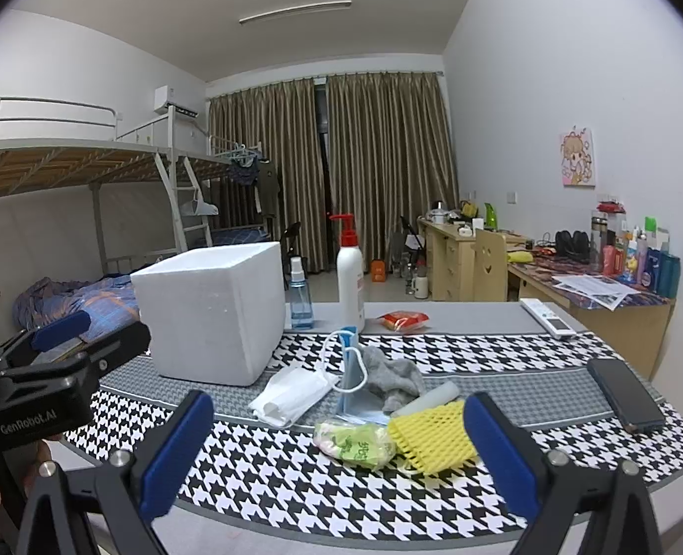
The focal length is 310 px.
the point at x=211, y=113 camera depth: 146.7 inches
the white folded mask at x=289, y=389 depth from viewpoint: 13.2 inches
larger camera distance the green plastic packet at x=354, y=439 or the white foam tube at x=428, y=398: the white foam tube
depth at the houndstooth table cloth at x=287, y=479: 8.6 inches
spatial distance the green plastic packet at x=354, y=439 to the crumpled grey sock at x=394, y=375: 4.1 inches
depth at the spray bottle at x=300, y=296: 20.9 inches
